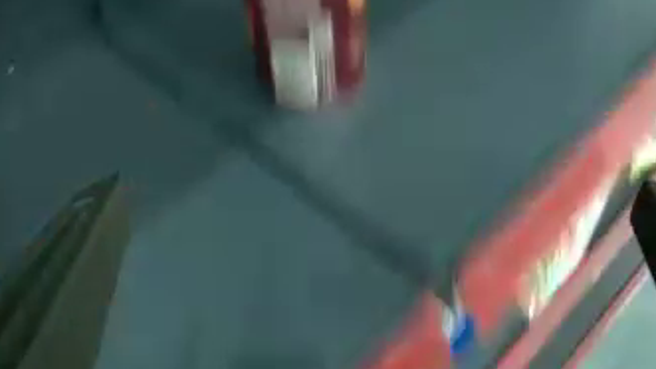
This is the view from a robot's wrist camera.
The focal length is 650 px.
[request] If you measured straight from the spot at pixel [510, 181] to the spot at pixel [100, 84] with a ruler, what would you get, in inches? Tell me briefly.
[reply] From the spot at pixel [510, 181] to the spot at pixel [100, 84] it is 10 in.
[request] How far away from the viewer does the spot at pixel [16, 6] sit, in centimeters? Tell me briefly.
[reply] The spot at pixel [16, 6] has a depth from the camera of 41 cm.
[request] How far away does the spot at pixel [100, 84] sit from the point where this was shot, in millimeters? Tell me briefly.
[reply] The spot at pixel [100, 84] sits 430 mm from the camera.
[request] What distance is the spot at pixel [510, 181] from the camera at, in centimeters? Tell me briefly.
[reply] Looking through the camera, the spot at pixel [510, 181] is about 35 cm away.
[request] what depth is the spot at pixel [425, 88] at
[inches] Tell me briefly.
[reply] The distance between the lens and the spot at pixel [425, 88] is 16 in.
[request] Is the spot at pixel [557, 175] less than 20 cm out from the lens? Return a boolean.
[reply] false
